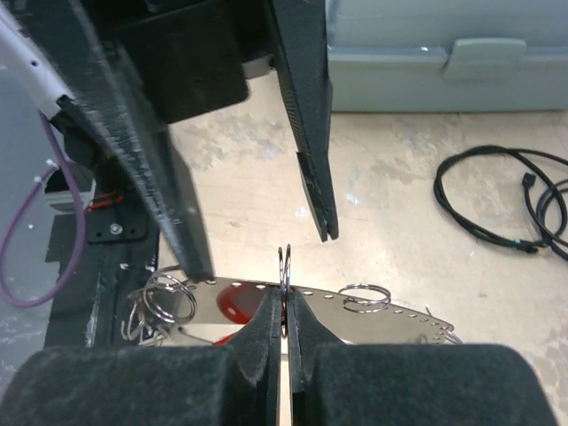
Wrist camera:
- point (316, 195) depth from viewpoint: 0.130m
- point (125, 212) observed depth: 0.482m
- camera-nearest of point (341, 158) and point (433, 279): point (433, 279)
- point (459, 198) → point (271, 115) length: 0.295m
